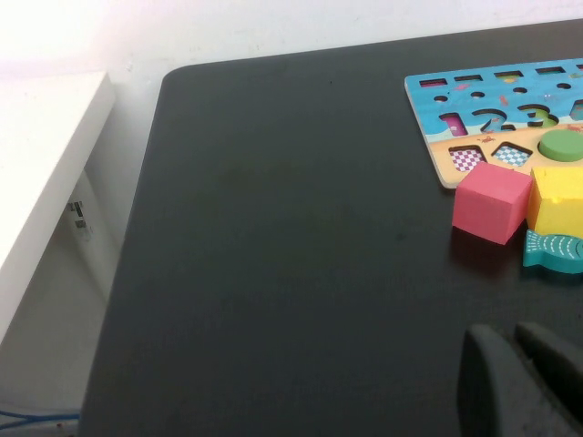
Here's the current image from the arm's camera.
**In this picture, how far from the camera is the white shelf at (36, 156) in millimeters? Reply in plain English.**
Its depth is about 511 mm.

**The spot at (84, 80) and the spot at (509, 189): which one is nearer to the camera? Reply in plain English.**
The spot at (509, 189) is in front.

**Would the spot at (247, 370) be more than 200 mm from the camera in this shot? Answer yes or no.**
yes

